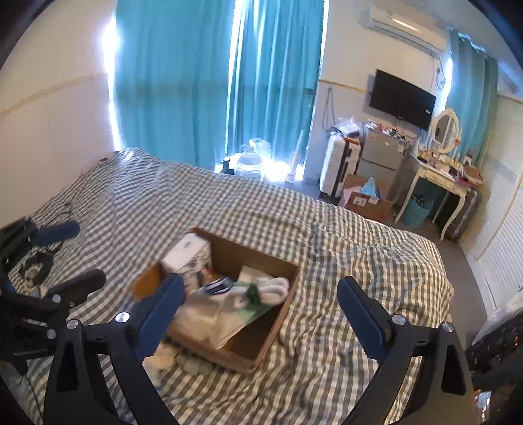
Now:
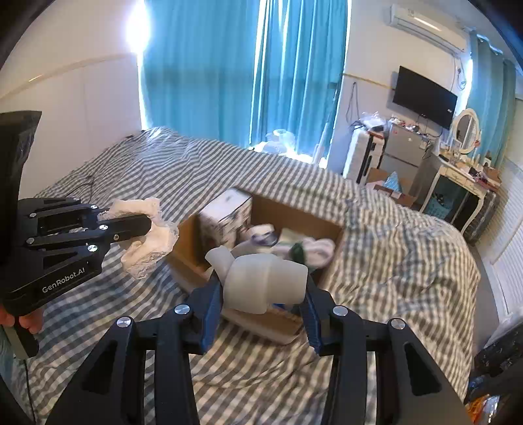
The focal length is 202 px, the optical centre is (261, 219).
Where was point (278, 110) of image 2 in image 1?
[253, 119]
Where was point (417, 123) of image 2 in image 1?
[394, 126]
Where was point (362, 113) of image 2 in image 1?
[338, 118]
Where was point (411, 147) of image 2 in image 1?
[388, 151]
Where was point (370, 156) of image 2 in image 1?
[346, 162]
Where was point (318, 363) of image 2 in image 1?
[278, 388]
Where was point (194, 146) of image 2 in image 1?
[164, 172]
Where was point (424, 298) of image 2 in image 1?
hidden
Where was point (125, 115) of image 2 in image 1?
[98, 138]
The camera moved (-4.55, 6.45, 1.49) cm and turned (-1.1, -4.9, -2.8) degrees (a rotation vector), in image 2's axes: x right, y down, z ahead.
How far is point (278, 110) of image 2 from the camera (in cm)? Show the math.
Match in image 1: (253, 119)
Lens distortion: too large to triangulate
Estimated depth ≈ 211.1 cm
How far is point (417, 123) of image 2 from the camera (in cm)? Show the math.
Match in image 1: (394, 126)
Lens distortion: too large to triangulate
Estimated depth ≈ 141.2 cm
